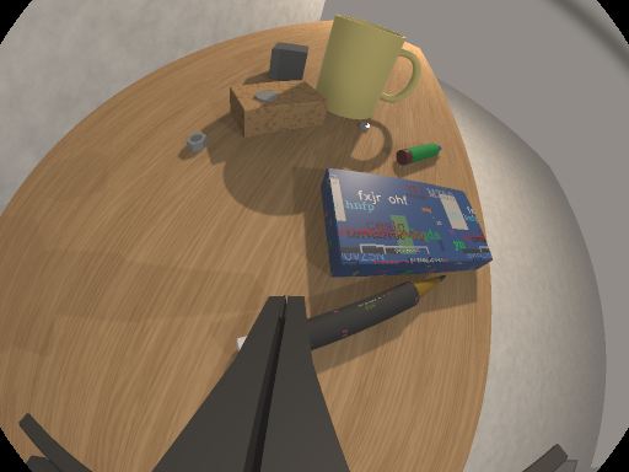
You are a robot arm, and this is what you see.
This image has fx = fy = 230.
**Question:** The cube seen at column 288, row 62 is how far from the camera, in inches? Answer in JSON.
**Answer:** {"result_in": 9.4}

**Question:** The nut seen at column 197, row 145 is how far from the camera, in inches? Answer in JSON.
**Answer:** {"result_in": 6.4}

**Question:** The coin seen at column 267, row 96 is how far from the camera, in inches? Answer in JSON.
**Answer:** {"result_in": 6.9}

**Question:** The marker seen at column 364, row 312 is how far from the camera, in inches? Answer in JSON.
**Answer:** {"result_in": 4.5}

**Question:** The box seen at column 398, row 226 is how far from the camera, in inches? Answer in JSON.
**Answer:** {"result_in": 5.6}

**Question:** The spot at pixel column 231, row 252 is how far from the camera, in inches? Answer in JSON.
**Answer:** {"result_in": 5.2}

